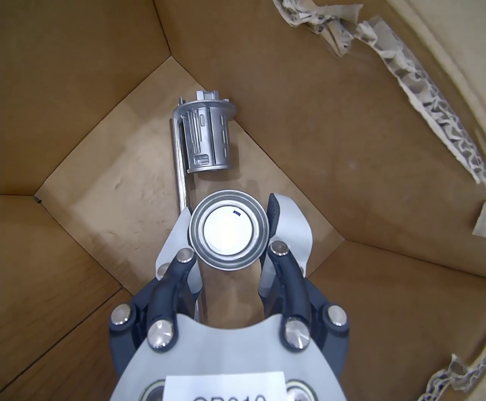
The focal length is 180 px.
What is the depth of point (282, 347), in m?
0.061
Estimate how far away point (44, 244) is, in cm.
16.1
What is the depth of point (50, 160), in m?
0.174
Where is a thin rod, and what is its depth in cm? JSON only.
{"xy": [179, 160], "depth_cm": 17.4}
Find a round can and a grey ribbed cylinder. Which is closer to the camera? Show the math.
Round can: pixel (229, 232), depth: about 9.2 cm
Grey ribbed cylinder: pixel (208, 135), depth: about 15.3 cm
Comparison: 9.2 < 15.3
Closer: round can
